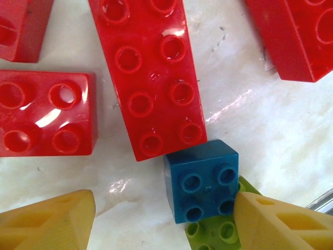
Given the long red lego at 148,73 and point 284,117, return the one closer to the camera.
The long red lego at 148,73 is nearer the lens.
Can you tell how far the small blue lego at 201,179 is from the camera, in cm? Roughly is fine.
I'd say 9 centimetres.
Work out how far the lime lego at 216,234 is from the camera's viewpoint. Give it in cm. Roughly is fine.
I'd say 10 centimetres.
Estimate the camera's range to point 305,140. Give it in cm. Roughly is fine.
12 centimetres from the camera.
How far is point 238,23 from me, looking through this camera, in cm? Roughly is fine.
9 centimetres.
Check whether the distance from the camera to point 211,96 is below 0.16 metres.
yes
